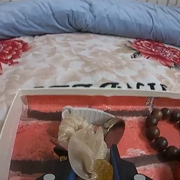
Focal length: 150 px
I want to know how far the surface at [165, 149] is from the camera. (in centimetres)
16.6 centimetres
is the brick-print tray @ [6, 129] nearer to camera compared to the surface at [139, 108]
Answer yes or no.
Yes
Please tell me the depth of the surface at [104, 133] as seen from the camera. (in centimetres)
14.4 centimetres
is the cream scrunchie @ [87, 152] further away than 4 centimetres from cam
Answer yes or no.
Yes
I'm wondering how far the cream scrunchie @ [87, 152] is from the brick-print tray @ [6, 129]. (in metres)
0.115 metres
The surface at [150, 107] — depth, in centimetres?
24.1 centimetres
